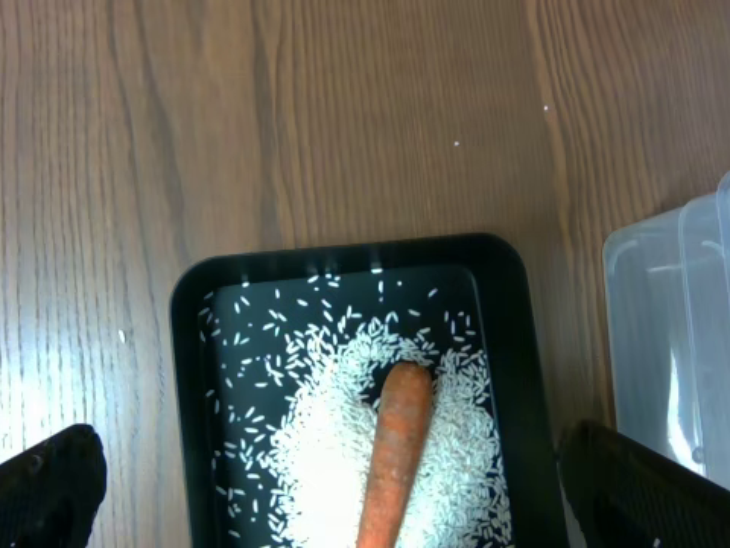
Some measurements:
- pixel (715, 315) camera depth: 25.1 cm
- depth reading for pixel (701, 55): 38.4 cm
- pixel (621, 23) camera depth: 37.0 cm
